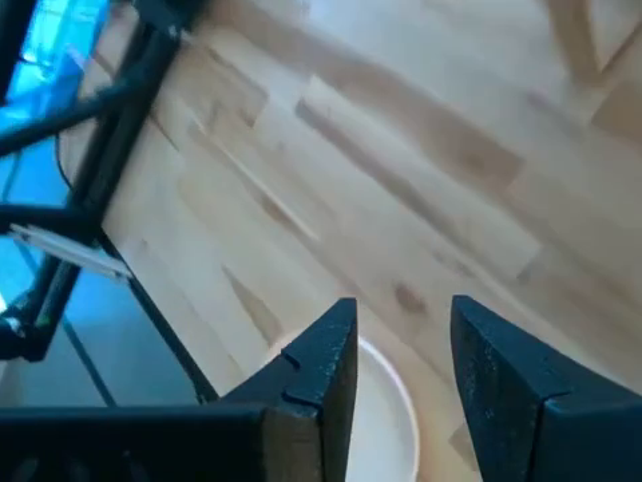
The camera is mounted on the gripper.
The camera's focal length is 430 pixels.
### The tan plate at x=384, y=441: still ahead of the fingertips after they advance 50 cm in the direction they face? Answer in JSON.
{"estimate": false}

